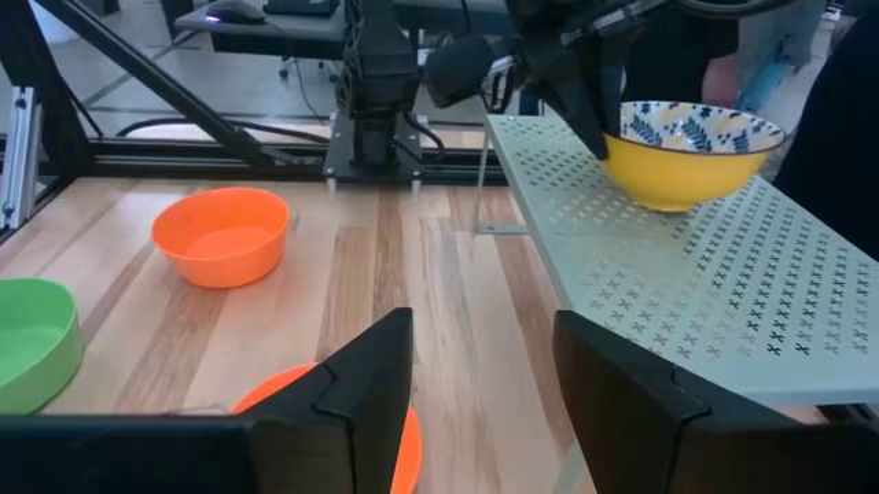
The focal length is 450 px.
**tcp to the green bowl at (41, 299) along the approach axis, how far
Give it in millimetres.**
208

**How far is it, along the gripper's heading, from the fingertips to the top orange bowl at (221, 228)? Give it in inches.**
13.4

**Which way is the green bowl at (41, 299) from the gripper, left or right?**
left

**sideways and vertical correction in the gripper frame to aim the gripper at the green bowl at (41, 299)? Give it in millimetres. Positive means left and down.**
[324, 99]

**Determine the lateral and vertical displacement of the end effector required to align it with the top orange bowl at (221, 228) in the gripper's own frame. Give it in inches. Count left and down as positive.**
[9.7, 3.3]

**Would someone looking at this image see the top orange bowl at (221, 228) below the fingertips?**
no

